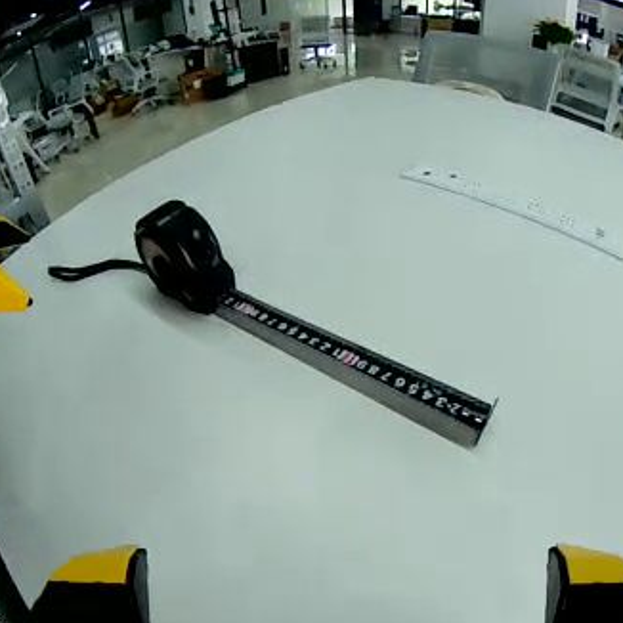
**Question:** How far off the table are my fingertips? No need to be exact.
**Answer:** roughly 9 cm

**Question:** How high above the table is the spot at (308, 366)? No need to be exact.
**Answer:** roughly 0 cm

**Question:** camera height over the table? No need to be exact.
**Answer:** roughly 22 cm

